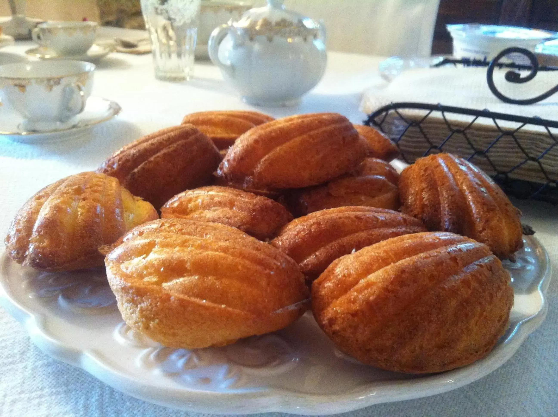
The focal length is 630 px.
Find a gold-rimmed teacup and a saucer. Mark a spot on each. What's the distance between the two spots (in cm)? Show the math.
Gold-rimmed teacup: pixel (66, 36), depth ~ 99.6 cm
Saucer: pixel (86, 56), depth ~ 104.1 cm
Offset across the image ~ 2.8 cm
Depth offset = 104.1 - 99.6 = 4.5 cm
Distance = sqrt(offset across the image**2 + depth offset**2) = sqrt(2.8**2 + 4.5**2) = 5.3 cm
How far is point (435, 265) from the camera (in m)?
0.450
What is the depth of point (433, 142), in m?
0.652
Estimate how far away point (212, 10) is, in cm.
104.5
